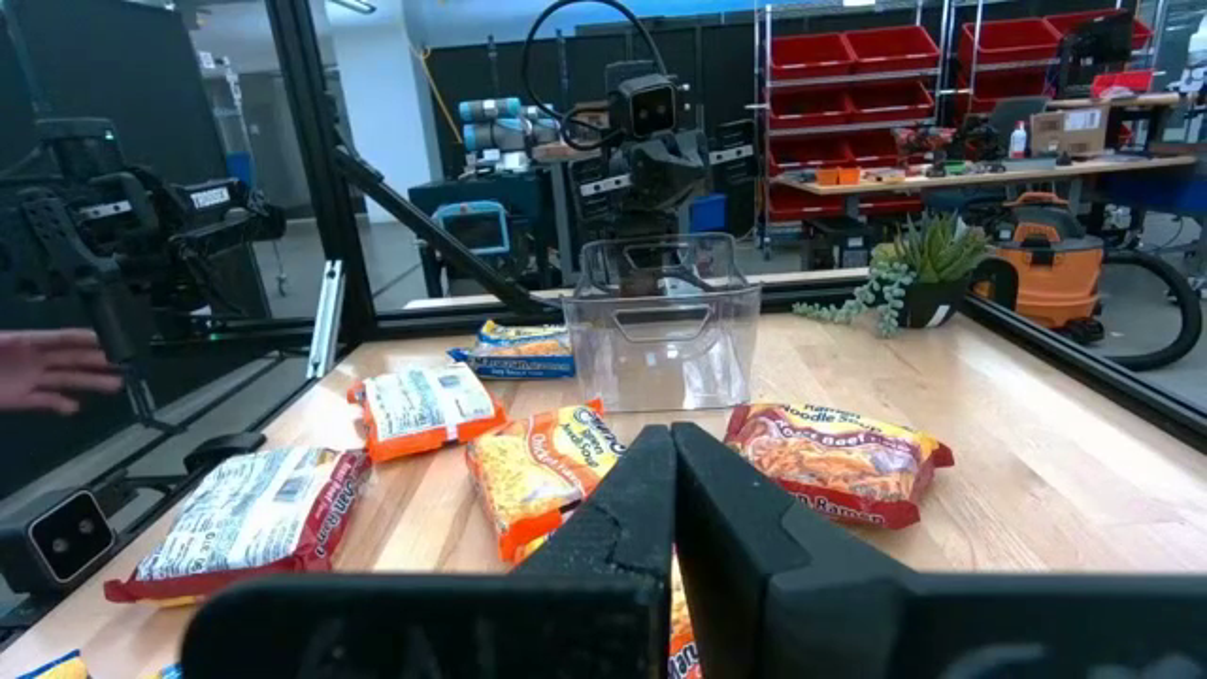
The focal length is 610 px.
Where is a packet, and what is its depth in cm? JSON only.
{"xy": [849, 461], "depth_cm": 35.9}
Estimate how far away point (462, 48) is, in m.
3.888
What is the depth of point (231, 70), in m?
3.393
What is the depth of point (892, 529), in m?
0.356
